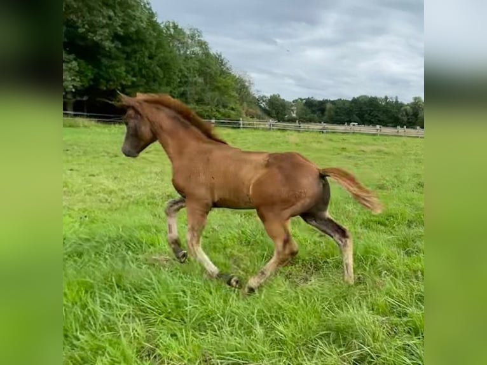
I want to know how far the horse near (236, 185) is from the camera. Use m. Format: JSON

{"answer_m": 4.17}

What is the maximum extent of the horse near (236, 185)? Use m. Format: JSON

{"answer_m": 1.65}

